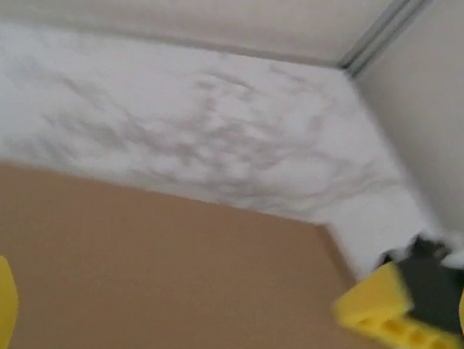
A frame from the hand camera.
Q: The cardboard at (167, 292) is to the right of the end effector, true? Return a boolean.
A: false
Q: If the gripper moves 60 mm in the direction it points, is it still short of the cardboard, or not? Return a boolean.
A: true
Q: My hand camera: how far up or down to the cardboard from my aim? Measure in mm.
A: down 117 mm
